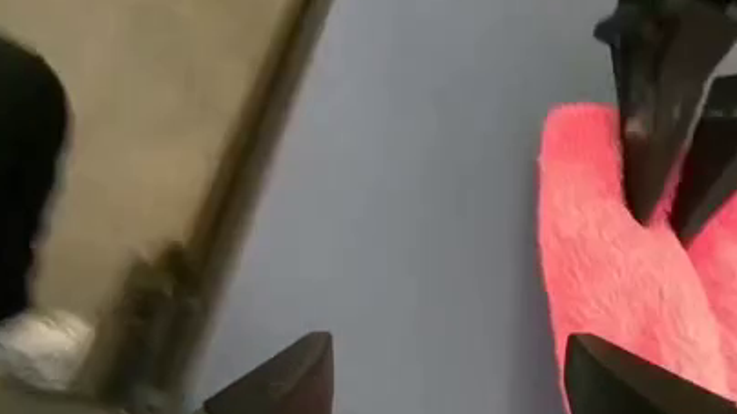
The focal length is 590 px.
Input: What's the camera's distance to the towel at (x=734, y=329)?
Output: Measured from the camera, the towel at (x=734, y=329) is 23.9 centimetres away.
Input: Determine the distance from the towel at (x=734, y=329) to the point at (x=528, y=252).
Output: The point at (x=528, y=252) lies at a distance from the towel at (x=734, y=329) of about 9.0 centimetres.
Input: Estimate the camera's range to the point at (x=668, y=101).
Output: As far as I can tell, the point at (x=668, y=101) is 22.0 centimetres from the camera.
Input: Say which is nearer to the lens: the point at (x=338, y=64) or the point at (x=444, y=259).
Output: Of the two, the point at (x=338, y=64) and the point at (x=444, y=259), the one nearest the camera is the point at (x=444, y=259).
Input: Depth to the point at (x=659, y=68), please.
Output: The camera's distance to the point at (x=659, y=68) comes out to 21.7 centimetres.
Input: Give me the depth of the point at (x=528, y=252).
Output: In camera coordinates, the point at (x=528, y=252) has a depth of 26.2 centimetres.
